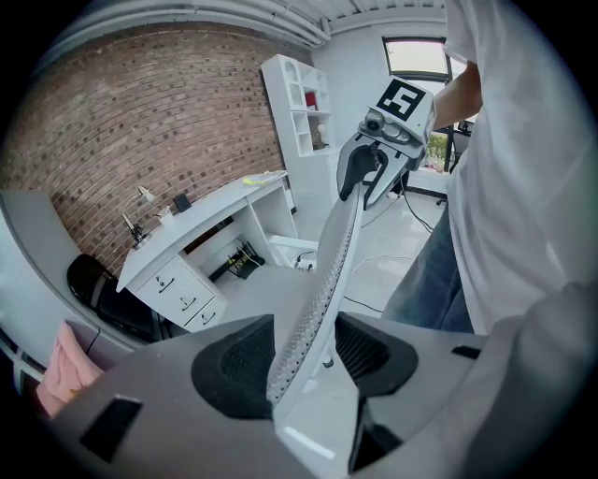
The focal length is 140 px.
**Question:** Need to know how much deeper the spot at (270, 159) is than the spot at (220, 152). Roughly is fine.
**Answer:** 0.5 metres.

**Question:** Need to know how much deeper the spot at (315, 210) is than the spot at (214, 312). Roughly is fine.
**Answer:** 1.0 metres.

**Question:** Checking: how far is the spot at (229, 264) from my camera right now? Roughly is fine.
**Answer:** 1.4 metres.

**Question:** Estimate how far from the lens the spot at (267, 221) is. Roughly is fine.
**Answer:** 1.5 metres.

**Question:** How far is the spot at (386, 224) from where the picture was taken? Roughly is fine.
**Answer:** 1.4 metres.

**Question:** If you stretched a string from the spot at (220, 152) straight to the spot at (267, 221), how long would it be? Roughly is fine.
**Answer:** 0.8 metres.

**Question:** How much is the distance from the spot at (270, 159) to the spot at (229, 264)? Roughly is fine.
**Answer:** 1.3 metres.

